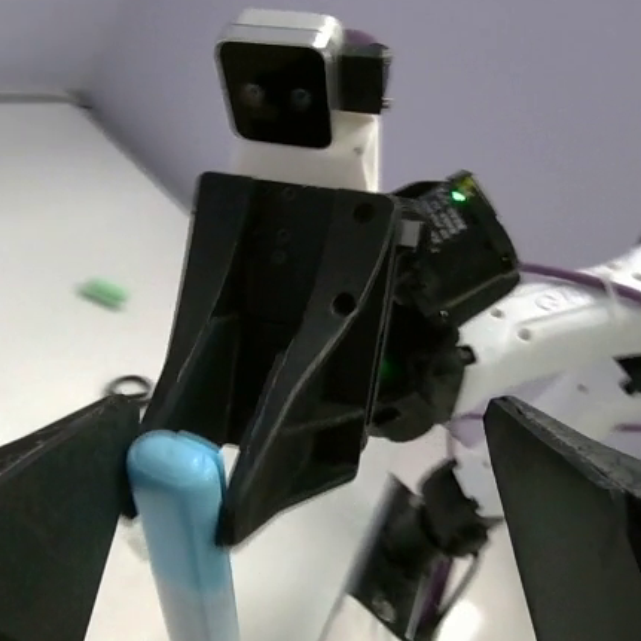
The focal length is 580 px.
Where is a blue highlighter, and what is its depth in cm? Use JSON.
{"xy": [176, 469], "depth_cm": 13.4}
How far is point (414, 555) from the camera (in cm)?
63.0
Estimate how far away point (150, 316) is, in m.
0.67
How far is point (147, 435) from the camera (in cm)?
14.0
